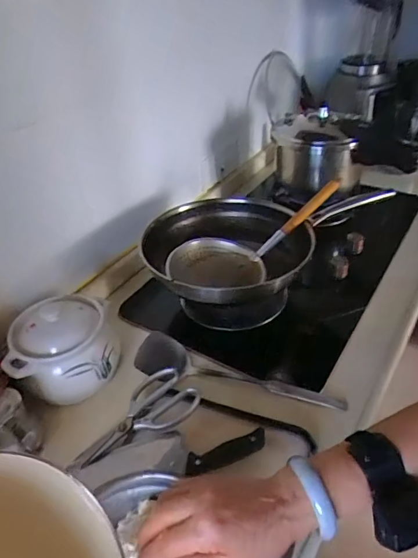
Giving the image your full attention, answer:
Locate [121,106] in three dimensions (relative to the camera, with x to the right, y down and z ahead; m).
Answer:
(-0.264, -0.520, 1.302)

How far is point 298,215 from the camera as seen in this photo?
2.832 ft

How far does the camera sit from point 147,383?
2.396 feet

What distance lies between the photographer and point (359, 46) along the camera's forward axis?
166.1 cm

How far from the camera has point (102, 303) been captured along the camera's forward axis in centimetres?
79.0

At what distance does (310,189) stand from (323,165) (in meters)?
0.078

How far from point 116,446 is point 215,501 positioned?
342 millimetres

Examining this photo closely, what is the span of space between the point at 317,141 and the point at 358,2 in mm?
874

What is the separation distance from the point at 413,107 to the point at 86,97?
1055 millimetres

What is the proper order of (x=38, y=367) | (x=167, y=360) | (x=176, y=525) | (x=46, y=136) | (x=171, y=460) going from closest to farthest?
(x=176, y=525), (x=171, y=460), (x=38, y=367), (x=167, y=360), (x=46, y=136)

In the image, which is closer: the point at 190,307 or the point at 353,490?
the point at 353,490

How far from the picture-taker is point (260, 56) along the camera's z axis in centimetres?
141.8

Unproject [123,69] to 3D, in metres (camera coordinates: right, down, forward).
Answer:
(-0.223, -0.548, 1.127)

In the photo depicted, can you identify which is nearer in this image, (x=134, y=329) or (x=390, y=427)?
(x=390, y=427)

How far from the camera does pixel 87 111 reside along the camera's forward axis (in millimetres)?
1239

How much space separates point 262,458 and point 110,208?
1.374m

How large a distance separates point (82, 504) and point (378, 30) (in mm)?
1667

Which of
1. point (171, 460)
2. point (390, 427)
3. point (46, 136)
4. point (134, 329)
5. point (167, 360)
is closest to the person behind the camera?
point (390, 427)

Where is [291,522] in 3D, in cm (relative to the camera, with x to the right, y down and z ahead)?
(6.9, 20.2, 35.7)

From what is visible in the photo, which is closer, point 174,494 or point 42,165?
point 174,494

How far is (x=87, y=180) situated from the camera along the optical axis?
1.559 metres

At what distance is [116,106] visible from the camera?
50.51 inches

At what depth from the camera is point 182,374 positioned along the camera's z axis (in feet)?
2.521
